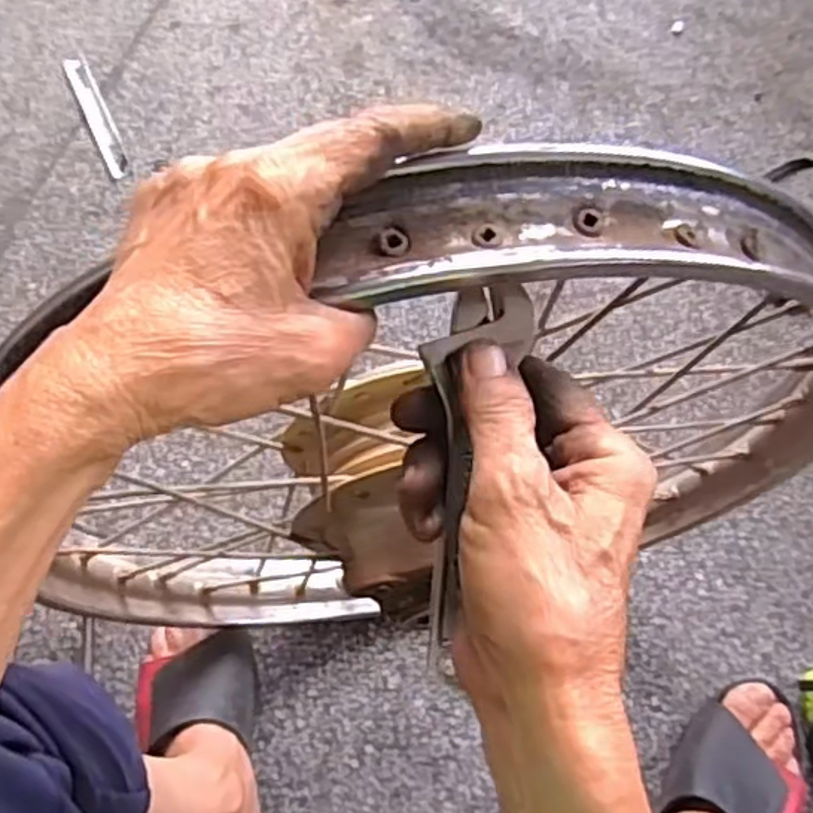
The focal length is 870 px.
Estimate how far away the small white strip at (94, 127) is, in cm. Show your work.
Edges: (71, 58), (124, 180)
Real size ≈ 13.3 cm
Size in the image = √((124 − 71)² + (180 − 58)²) = 133 px
Depth = focal length × real size ÷ size in the image = 870 × 13.3 ÷ 133 = 87.0 cm
